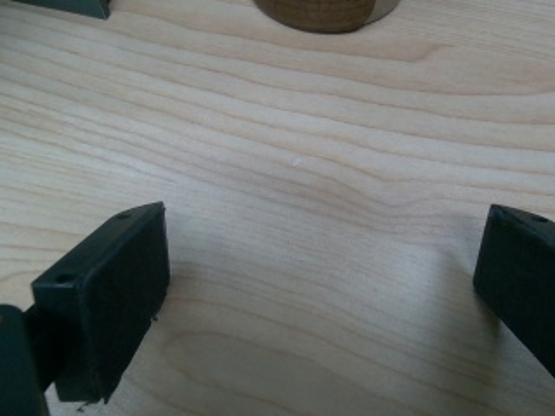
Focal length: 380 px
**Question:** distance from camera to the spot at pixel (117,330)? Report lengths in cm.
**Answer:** 6.8 centimetres

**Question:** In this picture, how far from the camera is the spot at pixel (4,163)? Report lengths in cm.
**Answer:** 12.2 centimetres

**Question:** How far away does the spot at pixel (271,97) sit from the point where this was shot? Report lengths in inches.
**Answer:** 5.2 inches

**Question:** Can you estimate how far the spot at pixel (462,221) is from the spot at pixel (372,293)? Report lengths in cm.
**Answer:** 3.6 centimetres

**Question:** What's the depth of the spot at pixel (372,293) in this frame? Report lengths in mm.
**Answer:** 100 millimetres

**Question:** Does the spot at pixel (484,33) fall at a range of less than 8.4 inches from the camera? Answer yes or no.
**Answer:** yes

